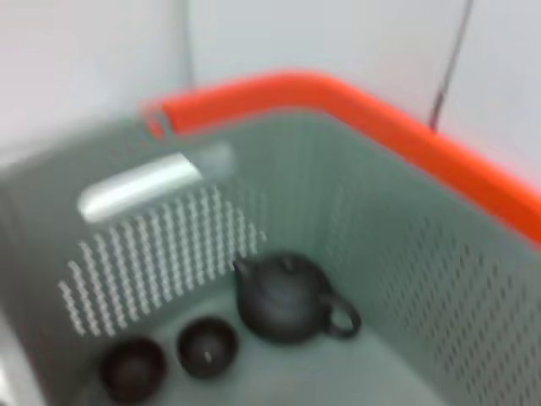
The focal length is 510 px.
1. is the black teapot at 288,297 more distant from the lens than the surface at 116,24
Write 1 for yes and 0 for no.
0
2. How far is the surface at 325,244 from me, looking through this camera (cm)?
43.5 cm.
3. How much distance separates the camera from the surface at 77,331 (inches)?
14.4 in.
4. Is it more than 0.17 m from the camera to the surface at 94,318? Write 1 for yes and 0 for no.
1
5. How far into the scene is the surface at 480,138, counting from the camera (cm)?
30.4 cm.
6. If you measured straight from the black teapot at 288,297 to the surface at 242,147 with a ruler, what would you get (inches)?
4.9 in.
